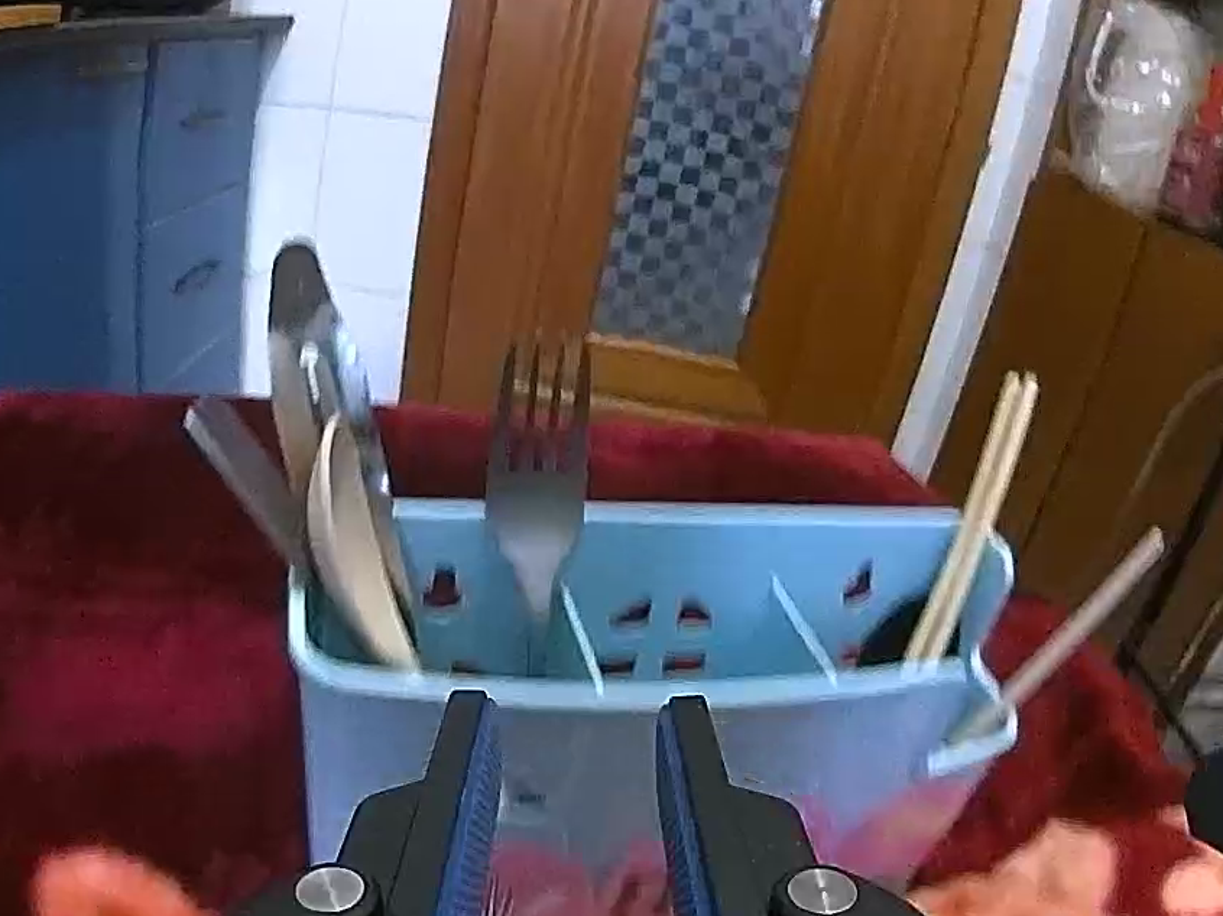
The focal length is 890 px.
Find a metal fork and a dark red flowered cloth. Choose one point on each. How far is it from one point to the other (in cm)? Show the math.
Metal fork: pixel (537, 474), depth ≈ 20.8 cm
Dark red flowered cloth: pixel (39, 710), depth ≈ 25.2 cm
Offset across the image ≈ 18.8 cm
Depth offset = 25.2 - 20.8 = 4.4 cm
Distance = √(offset across the image² + depth offset²) = √(18.8² + 4.4²) = 19.3 cm
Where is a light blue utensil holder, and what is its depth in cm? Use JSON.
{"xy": [737, 606], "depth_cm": 24.4}
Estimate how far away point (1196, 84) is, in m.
0.87
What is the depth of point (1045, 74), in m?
1.17
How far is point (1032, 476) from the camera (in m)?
1.09
